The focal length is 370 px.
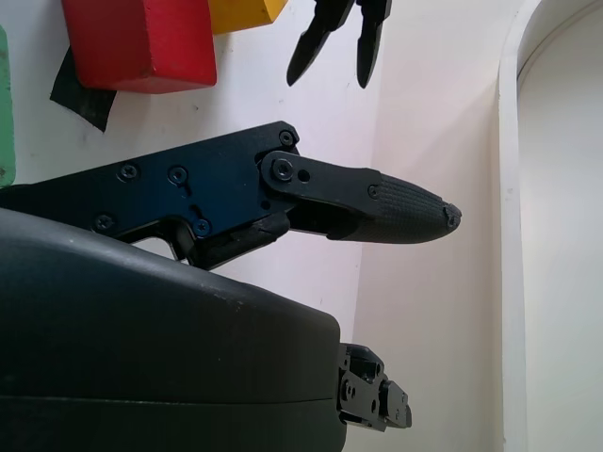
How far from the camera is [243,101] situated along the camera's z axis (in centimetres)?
29.9

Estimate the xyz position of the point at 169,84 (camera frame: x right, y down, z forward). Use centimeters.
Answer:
(-7.0, -7.1, 18.4)

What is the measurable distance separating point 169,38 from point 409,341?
1.416 ft

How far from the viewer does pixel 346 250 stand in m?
0.486

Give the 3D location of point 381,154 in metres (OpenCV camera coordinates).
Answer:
(0.114, -0.115, 0.590)

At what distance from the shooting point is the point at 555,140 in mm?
549

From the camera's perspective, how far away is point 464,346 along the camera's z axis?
0.449 metres

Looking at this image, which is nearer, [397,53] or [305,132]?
[305,132]

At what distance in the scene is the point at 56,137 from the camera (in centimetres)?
16.6

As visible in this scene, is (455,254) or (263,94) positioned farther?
(455,254)

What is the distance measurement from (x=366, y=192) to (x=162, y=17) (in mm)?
131

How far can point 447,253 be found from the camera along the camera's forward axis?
49.6cm

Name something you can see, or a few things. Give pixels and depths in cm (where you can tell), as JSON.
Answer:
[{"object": "red block", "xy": [141, 42], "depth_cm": 15.7}, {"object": "yellow block", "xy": [247, 12]}, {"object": "green block", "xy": [5, 112], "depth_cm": 10.8}]

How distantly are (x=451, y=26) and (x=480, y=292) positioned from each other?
1.512 ft

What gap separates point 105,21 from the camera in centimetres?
16.1

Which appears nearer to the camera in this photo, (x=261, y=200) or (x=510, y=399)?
(x=261, y=200)

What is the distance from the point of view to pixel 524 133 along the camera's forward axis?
56.8 cm

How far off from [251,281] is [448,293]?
29.0cm
